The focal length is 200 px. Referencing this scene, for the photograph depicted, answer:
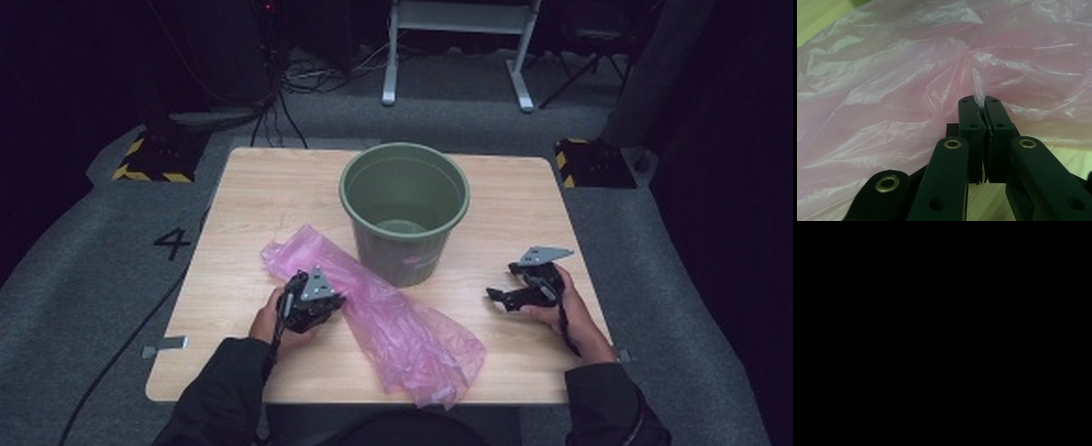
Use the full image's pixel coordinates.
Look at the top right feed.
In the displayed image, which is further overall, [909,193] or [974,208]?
[974,208]

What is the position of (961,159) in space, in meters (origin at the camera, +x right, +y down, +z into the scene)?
(0.006, 0.017, 0.067)

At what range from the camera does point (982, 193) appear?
0.287ft

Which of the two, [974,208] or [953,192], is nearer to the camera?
[953,192]

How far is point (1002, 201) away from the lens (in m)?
0.095

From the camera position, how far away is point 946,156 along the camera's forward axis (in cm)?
7.0

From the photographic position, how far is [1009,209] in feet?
0.303

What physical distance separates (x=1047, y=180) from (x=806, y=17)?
0.238m

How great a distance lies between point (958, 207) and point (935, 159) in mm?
21

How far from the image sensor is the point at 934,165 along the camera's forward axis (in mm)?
65

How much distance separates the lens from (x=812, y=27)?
0.618ft

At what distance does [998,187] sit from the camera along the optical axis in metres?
0.083

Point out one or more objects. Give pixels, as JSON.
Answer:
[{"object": "pink film", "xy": [977, 95]}]

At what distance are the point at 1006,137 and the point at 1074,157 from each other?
38mm

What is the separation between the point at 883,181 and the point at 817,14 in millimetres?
201

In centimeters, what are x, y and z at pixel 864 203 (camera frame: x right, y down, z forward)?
(-2.1, 2.5, 5.5)

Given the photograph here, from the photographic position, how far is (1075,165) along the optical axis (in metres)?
0.087
